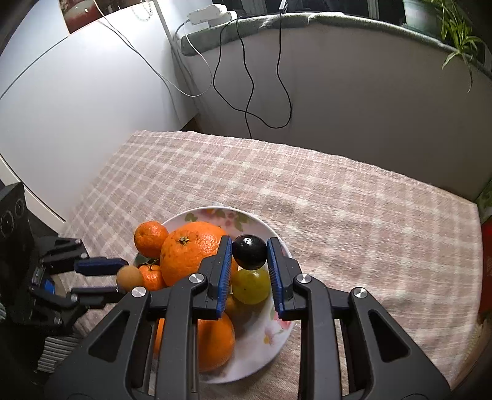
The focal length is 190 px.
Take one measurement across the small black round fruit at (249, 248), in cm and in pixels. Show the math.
Actual size ≈ 2.4 cm
Edge pixels: (249, 234), (249, 270)
Size in pixels = 270 − 234 = 36 px
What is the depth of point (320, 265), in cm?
17.0
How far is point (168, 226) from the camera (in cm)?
20.2
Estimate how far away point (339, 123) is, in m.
0.472
